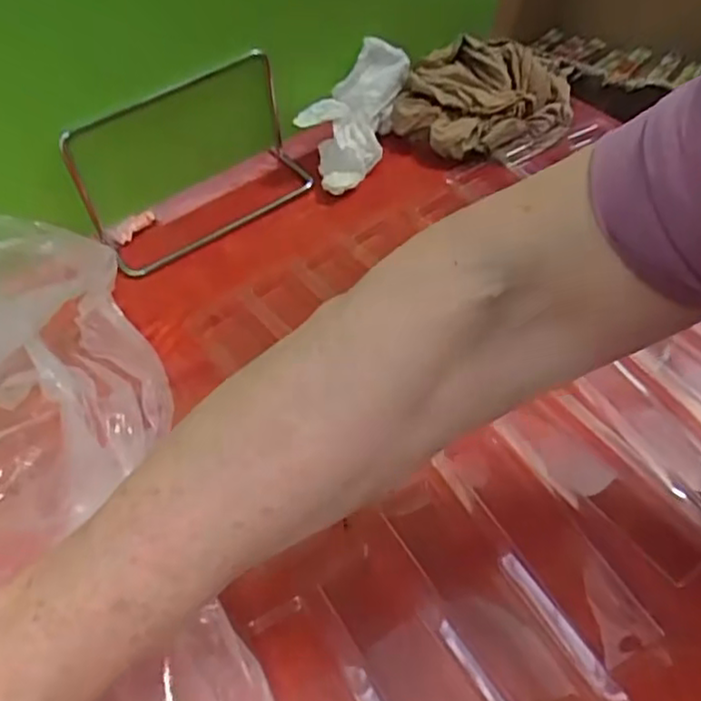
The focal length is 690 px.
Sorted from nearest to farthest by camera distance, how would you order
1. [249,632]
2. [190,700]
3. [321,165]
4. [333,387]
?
[333,387], [190,700], [249,632], [321,165]

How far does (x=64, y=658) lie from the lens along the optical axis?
0.709 feet

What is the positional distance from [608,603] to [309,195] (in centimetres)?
32.3

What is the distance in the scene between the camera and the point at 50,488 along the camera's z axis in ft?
1.07

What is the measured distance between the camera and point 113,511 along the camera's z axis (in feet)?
0.77

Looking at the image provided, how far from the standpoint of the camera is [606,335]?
0.23 metres

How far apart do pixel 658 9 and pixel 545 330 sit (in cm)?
102.5

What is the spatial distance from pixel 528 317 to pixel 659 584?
156 millimetres

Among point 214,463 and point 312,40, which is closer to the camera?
point 214,463

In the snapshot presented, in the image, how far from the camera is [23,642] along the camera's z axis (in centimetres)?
21.8

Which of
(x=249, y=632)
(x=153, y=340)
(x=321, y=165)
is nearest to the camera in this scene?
(x=249, y=632)

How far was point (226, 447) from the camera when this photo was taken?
23.0 centimetres

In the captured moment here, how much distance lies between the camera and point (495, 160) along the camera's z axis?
492 millimetres

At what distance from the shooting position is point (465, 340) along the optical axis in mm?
234

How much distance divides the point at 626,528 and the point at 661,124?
0.628ft

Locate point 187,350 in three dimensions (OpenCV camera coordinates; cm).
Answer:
(-9.5, 0.0, 40.6)

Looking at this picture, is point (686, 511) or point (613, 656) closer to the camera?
point (613, 656)

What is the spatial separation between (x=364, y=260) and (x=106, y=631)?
0.29 m

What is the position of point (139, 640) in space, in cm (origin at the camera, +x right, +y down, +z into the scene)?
(-6.8, 9.4, 22.4)

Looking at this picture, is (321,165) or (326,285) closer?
(326,285)

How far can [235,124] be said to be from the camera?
0.51 meters

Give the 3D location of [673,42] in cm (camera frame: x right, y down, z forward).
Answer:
(49.6, -47.4, 106.4)

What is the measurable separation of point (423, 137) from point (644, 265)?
32.7 centimetres
